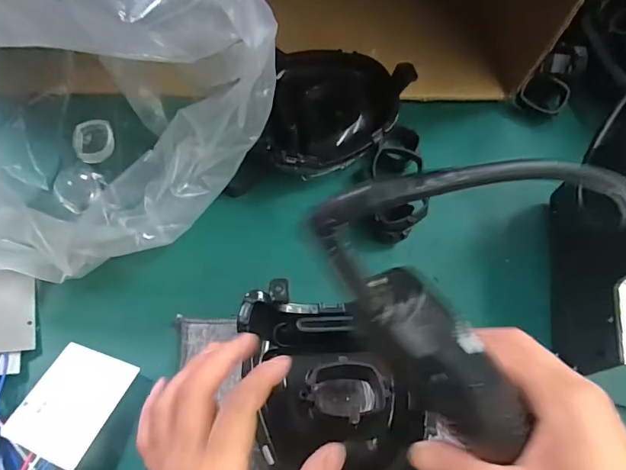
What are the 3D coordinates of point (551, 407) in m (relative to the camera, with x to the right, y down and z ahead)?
(0.102, 0.074, 0.188)

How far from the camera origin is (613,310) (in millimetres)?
286

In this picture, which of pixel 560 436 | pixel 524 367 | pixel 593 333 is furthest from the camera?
pixel 593 333

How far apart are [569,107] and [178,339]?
0.47 metres

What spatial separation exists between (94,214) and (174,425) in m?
0.19

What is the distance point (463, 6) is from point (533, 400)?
424 mm

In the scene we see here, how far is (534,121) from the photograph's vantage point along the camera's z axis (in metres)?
0.47

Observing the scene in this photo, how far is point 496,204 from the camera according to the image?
0.41m

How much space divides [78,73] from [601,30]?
1.742ft

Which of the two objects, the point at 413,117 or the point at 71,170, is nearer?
the point at 71,170

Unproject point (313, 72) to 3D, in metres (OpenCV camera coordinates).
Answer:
(0.000, -0.158, 0.420)

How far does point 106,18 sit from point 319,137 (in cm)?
22.1

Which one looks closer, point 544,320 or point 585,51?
point 544,320

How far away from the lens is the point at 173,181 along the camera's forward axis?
309mm

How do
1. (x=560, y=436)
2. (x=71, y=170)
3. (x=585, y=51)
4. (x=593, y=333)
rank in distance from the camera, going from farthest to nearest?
1. (x=585, y=51)
2. (x=71, y=170)
3. (x=593, y=333)
4. (x=560, y=436)

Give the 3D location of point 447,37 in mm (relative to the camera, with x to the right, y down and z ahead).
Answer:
(148, -218, 480)

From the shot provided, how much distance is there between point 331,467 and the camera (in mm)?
220

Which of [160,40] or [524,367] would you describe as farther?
[160,40]

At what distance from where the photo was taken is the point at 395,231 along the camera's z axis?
0.37m

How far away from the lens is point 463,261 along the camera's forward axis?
0.39 m

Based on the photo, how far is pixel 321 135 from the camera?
1.347 ft

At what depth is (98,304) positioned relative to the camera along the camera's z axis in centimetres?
33.1

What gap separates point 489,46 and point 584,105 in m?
0.12
